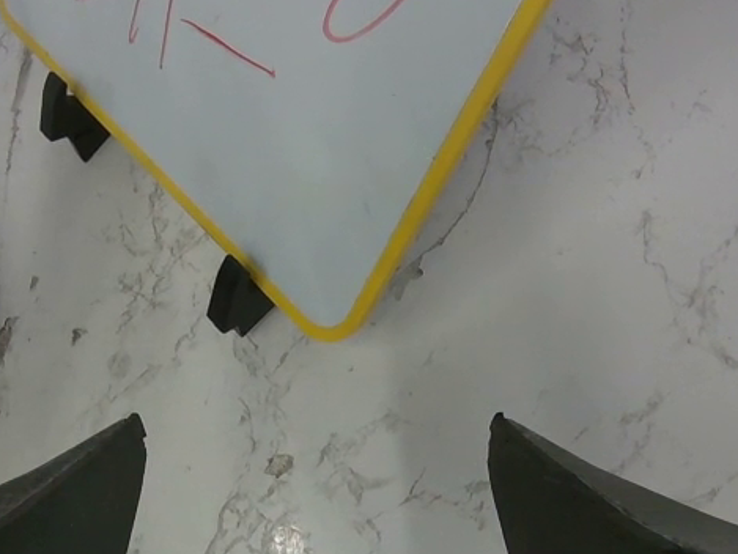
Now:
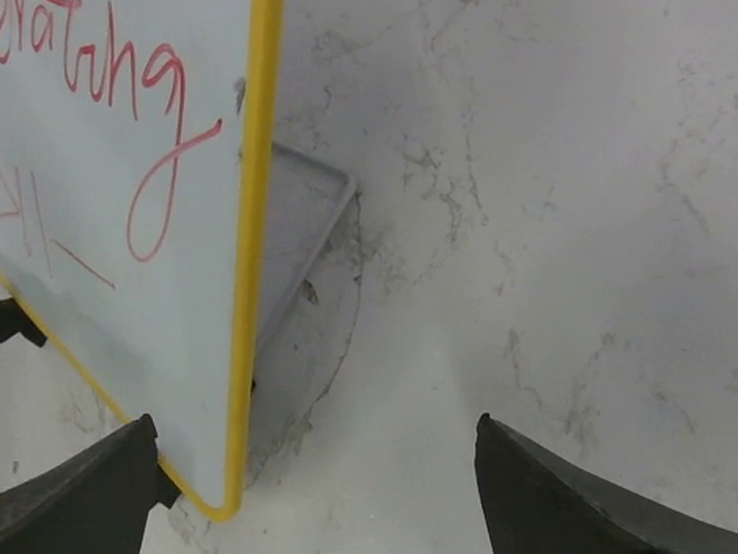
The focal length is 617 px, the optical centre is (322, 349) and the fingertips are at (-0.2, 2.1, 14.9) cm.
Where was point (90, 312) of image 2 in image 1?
[212, 107]
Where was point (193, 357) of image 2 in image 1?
[372, 153]
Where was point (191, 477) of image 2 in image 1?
[300, 297]
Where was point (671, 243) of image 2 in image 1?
out of view
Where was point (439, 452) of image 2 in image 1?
[557, 312]
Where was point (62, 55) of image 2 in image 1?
out of view
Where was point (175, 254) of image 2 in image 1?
[393, 38]
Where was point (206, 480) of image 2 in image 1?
[326, 297]
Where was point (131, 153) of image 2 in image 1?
out of view
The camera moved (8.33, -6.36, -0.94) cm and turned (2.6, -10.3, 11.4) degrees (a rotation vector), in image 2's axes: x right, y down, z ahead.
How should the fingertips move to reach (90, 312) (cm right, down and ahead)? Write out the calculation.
Same point in image 1: (212, 107)
Lens distortion: small
Without the rotation = (212, 107) rotated by (-2.6, 10.3, -11.4) degrees = (283, 158)
Disparity in x = 283 - 90 = 193 px
Pixels from centre = 283 - 322 = -39 px
Depth = (focal length · move right - pixels from centre · move ahead) / disparity = (617 · 8.33 - (-39) · (-0.94)) / 193 = (5139.61 - 36.66) / 193 = 5102.95 / 193 = 26.4 cm
Right of the camera = (x - centre x) · depth / focal length = (90 - 322) · 26.4 / 617 = -9.9 cm
Down from the camera = (y - centre y) · depth / focal length = (312 - 349) · 26.4 / 617 = -1.6 cm
From the fingertips = (right, down, depth) - fingertips = (-9.9, -1.6, 26.4) - (-0.2, 2.1, 14.9) = (-9.7, -3.7, 11.5) cm
Would the fingertips close on that exact spot? no
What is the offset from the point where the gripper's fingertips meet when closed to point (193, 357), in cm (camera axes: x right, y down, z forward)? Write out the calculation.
Same point in image 1: (372, 153)
Lens distortion: small
Without the rotation = (372, 153) rotated by (-2.6, 10.3, -11.4) degrees = (446, 162)
Disparity in x = 446 - 193 = 253 px
Pixels from centre = 446 - 322 = 124 px
Depth = (focal length · move right - pixels from centre · move ahead) / disparity = (617 · 8.33 - 124 · (-0.94)) / 253 = (5139.61 - (-116.56)) / 253 = 5256.17 / 253 = 20.8 cm
Right of the camera = (x - centre x) · depth / focal length = (193 - 322) · 20.8 / 617 = -4.3 cm
Down from the camera = (y - centre y) · depth / focal length = (357 - 349) · 20.8 / 617 = 0.3 cm
From the fingertips = (right, down, depth) - fingertips = (-4.3, 0.3, 20.8) - (-0.2, 2.1, 14.9) = (-4.1, -1.8, 5.9) cm
Would the fingertips close on that exact spot? no
